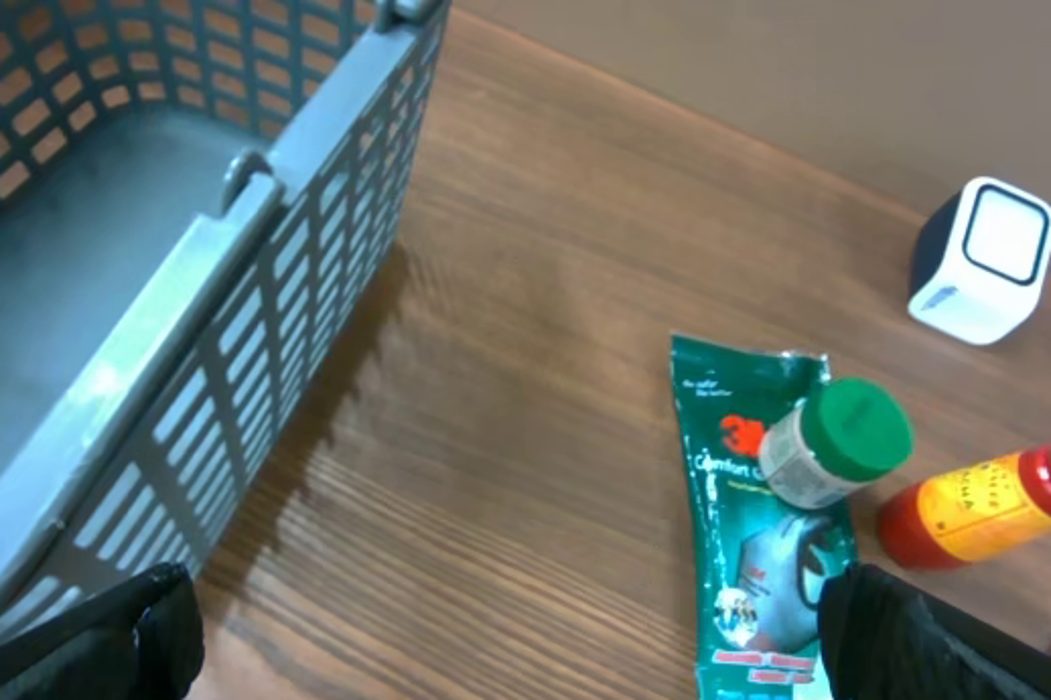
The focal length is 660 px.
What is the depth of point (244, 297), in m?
0.21
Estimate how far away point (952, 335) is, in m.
0.61
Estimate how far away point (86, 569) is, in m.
0.20
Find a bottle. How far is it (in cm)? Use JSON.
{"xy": [974, 510], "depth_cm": 41.2}
